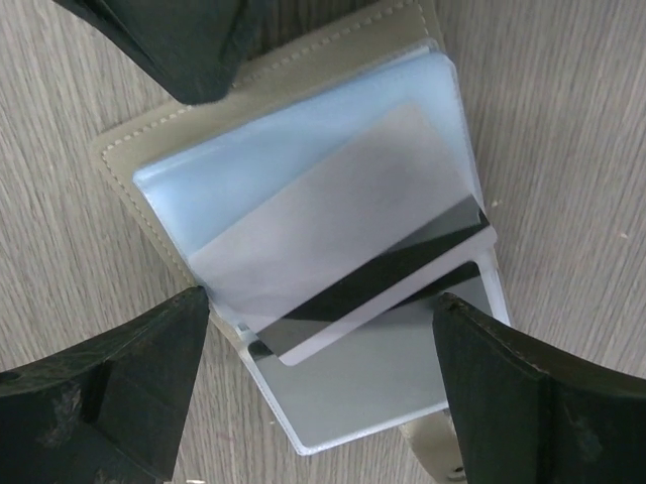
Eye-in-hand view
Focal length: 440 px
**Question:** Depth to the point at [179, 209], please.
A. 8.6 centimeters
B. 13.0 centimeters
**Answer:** B.

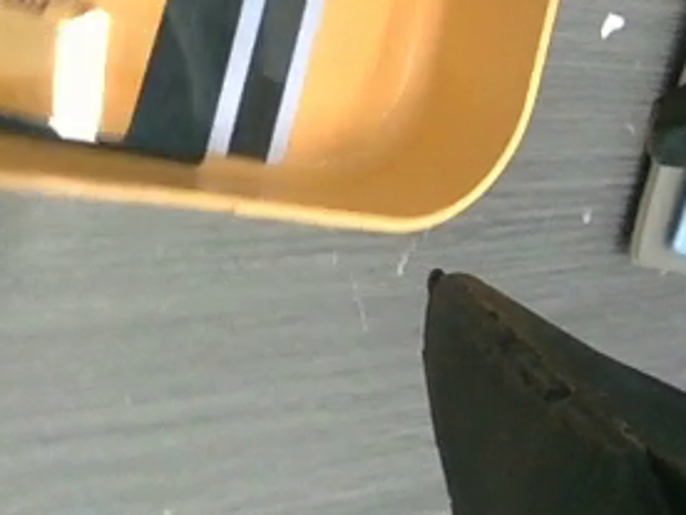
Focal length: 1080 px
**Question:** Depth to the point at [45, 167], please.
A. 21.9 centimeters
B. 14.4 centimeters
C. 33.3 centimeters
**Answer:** A.

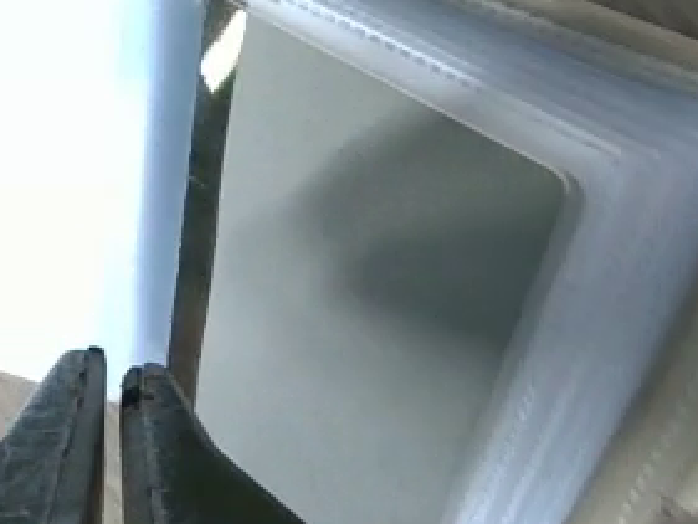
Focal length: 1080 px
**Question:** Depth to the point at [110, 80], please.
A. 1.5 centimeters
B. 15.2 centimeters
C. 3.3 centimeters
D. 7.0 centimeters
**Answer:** B.

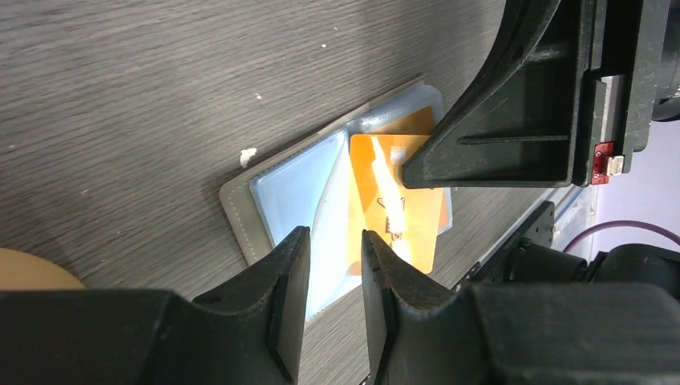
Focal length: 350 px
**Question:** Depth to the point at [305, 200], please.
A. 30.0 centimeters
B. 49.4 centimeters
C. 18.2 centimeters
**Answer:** C.

